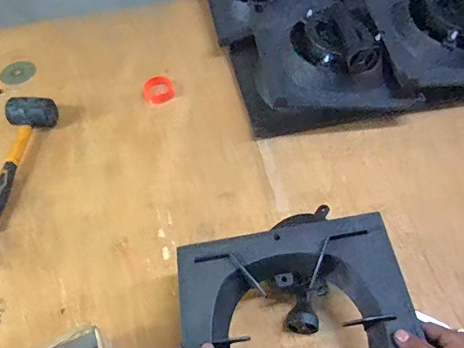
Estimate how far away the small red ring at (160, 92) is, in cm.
95.0
